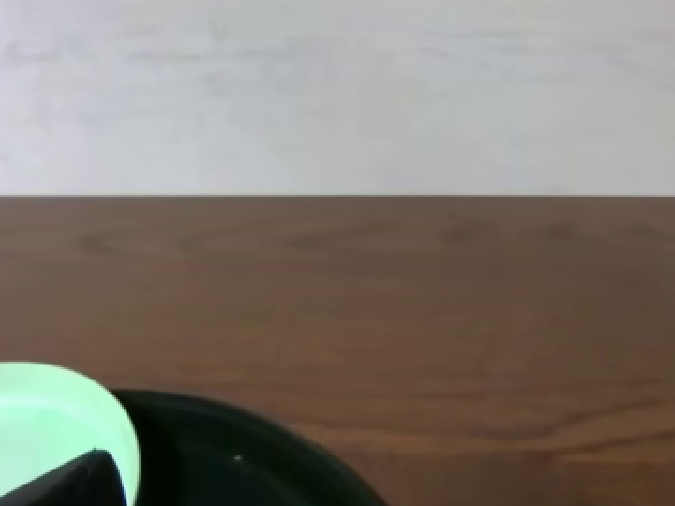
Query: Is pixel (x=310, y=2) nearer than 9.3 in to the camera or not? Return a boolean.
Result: False
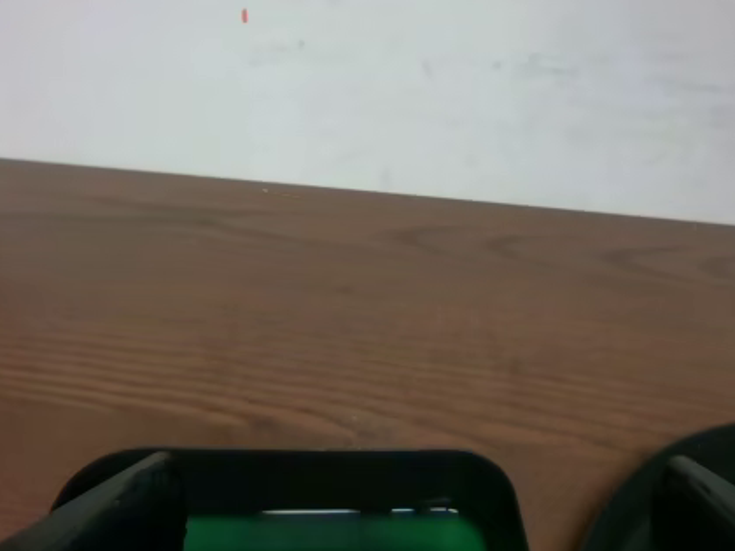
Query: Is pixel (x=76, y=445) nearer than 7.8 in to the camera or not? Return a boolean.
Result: False
